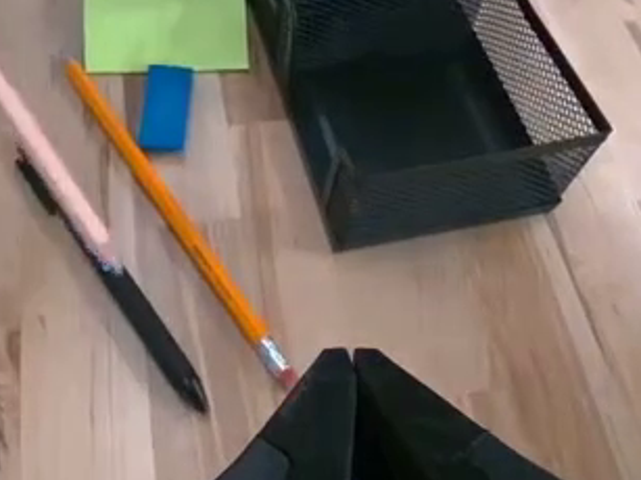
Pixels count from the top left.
Which of these two is further from the camera: the orange pencil at x=184, y=236, the surface at x=625, y=216?
A. the orange pencil at x=184, y=236
B. the surface at x=625, y=216

B

How far does the camera sit from the surface at x=145, y=428?
A. 0.232 m
B. 0.449 m

A

i need the depth for the thin black pen at x=115, y=289
A. 0.250 m
B. 0.148 m

A

